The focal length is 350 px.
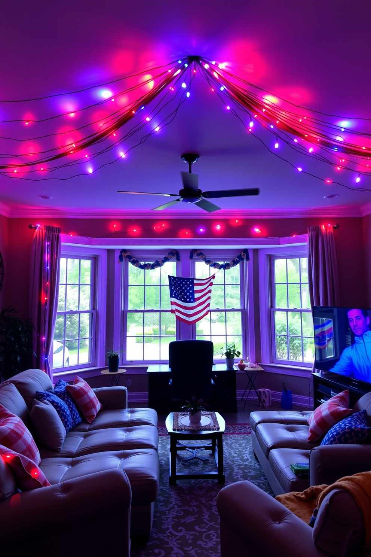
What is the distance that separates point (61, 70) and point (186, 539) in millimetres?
3001

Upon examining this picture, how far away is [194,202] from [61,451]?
2.36 meters

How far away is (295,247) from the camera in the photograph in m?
5.43

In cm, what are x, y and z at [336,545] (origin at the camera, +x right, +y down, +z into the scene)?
(57, 101, 131)

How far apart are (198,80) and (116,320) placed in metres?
4.16

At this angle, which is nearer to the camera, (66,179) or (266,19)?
(266,19)

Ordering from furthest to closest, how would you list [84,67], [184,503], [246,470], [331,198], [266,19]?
[331,198], [246,470], [184,503], [84,67], [266,19]

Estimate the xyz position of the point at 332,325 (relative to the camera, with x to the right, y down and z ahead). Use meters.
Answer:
(1.80, 0.57, 4.26)

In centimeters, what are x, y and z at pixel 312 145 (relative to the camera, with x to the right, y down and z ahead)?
(105, -110, 287)

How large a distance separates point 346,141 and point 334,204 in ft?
6.92

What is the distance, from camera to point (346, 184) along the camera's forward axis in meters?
3.94

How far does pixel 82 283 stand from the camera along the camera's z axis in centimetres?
548

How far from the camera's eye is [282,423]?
322 centimetres

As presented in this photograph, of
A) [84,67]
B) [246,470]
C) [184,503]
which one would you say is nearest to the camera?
[84,67]

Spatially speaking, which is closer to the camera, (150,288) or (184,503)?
(184,503)

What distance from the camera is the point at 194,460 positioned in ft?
11.4

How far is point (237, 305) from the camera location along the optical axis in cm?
579

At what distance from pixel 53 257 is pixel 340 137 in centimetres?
378

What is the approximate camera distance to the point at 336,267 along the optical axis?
16.1 feet

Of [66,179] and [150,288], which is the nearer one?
[66,179]

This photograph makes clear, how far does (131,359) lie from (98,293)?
1186mm

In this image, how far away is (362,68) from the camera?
6.41 feet

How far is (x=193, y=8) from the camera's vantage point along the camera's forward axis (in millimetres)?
1550
